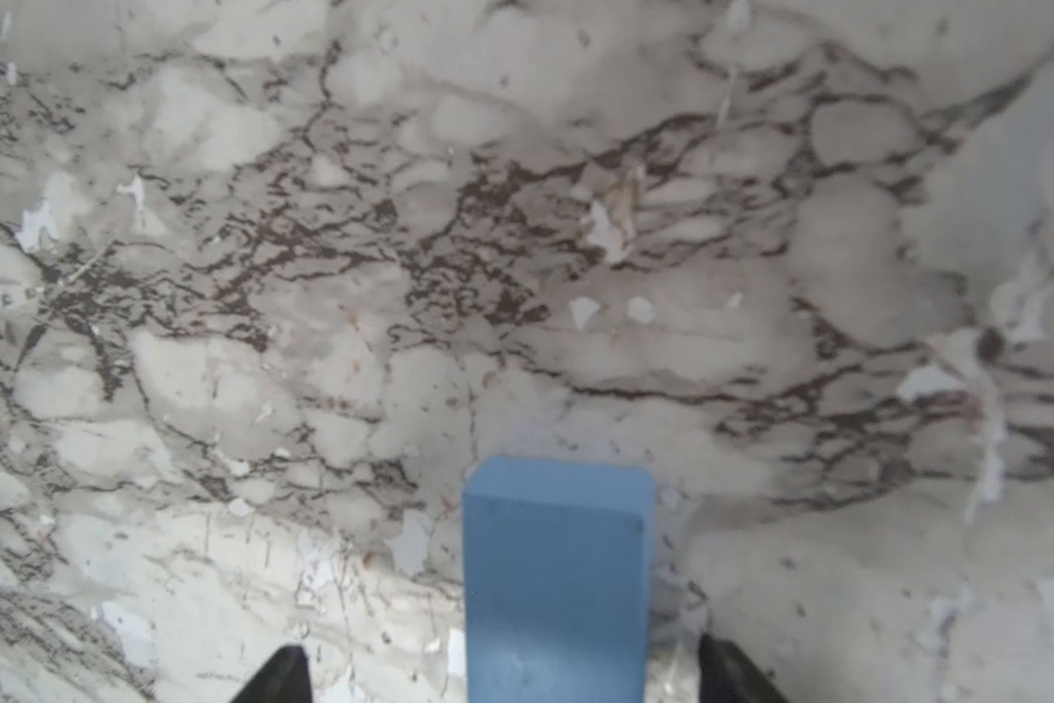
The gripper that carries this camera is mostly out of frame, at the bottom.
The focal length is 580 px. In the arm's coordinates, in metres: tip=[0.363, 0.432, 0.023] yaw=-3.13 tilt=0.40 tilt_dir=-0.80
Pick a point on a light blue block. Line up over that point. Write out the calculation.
Light blue block: pixel (556, 520)
Spot straight below the gripper: (493, 682)
Gap right in the image ≈ 0.011 m
Gap up in the image ≈ 0.031 m
Image right, in the arm's axes = (cos(yaw), sin(yaw)) = (cos(-3.13), sin(-3.13)) = (-1.000, -0.012)
Image up, in the arm's axes = (-sin(yaw), cos(yaw)) = (0.012, -1.000)
Move = gap right · image right + gap up · image up = 0.011 · (-1.000, -0.012) + 0.031 · (0.012, -1.000) = (-0.011, -0.031) m
New position = tip + move = (0.363, 0.432) + (-0.011, -0.031) = (0.352, 0.401) m
Length of the move = √((-0.011)² + (-0.031)²) = 0.033 m
Already lined up (within 0.02 m)? 0.033 ≥ 0.02, so no
